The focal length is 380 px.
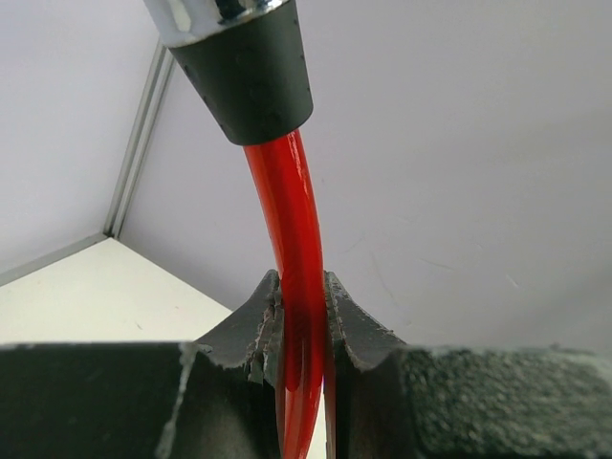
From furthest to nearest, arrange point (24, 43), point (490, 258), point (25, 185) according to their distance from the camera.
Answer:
1. point (490, 258)
2. point (25, 185)
3. point (24, 43)

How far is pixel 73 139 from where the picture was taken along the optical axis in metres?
0.611

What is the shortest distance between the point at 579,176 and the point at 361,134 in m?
0.353

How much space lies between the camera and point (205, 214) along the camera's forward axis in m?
0.789

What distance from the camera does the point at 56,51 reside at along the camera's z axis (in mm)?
504

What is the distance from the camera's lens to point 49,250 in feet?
2.287

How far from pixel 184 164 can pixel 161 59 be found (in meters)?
0.198

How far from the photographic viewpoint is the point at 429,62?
0.591 metres

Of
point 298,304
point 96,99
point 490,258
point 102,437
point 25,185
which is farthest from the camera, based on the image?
point 490,258

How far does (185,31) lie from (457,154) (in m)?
0.633

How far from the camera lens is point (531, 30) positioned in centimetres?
54.3

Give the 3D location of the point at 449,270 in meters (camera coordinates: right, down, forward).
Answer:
(0.266, 0.068, 0.694)

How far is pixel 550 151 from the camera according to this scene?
0.588 m

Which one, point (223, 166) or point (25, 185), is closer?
point (25, 185)

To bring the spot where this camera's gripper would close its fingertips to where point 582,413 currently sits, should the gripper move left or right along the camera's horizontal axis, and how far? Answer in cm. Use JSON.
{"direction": "right", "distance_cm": 2.3}

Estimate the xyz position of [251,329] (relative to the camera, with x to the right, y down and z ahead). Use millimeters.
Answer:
(-13, 22, 86)

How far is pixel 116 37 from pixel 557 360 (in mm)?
713

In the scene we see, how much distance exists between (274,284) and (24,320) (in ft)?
1.997

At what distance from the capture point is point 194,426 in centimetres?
3.9

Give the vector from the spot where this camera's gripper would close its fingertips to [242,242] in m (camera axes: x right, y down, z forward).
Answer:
(-0.134, 0.001, 0.638)

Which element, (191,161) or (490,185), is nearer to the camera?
(490,185)

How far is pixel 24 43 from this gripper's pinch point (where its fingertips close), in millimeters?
532

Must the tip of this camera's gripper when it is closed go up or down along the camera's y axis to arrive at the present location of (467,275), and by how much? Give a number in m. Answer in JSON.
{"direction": "down", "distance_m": 0.061}

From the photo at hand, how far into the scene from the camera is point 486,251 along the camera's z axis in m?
0.666

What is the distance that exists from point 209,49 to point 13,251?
0.734 meters

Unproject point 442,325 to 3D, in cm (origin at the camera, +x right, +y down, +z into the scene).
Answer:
(26.7, 18.2, 73.5)
